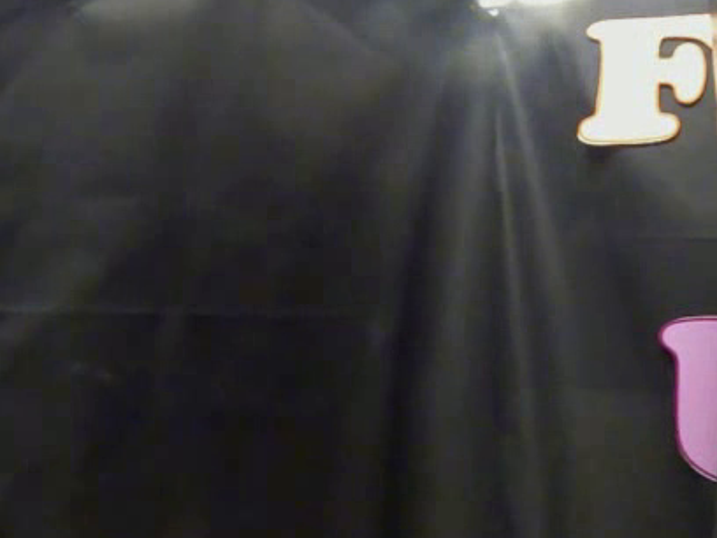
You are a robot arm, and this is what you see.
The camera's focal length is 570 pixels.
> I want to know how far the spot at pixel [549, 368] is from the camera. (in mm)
About 831 mm from the camera.
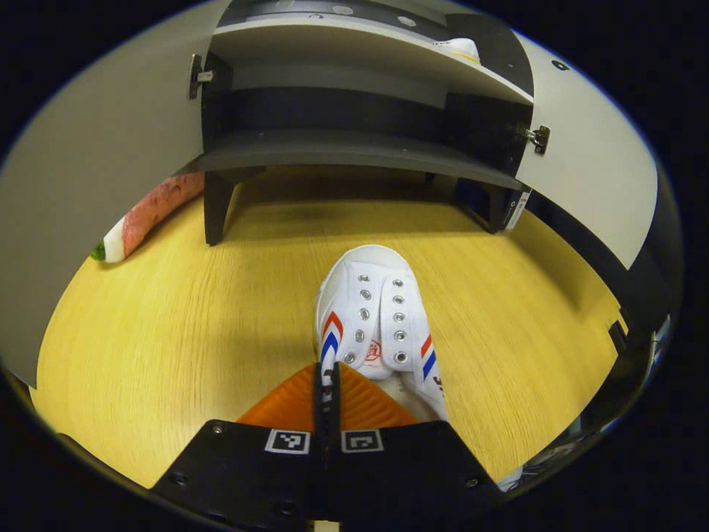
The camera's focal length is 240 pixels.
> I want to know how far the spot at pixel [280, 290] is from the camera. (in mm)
About 209 mm from the camera.
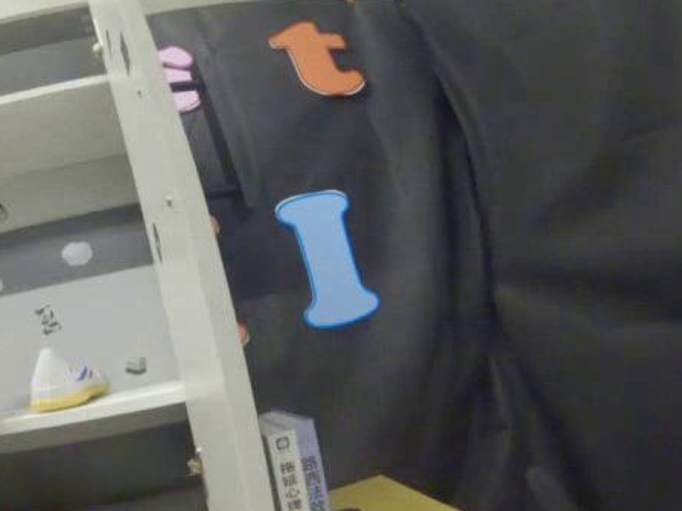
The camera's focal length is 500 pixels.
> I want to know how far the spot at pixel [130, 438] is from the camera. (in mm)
About 638 mm from the camera.
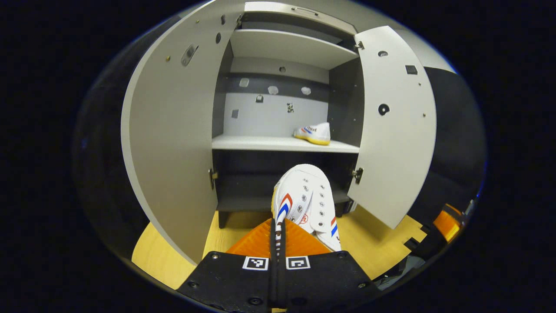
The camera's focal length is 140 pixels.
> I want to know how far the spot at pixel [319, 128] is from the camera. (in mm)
About 375 mm from the camera.
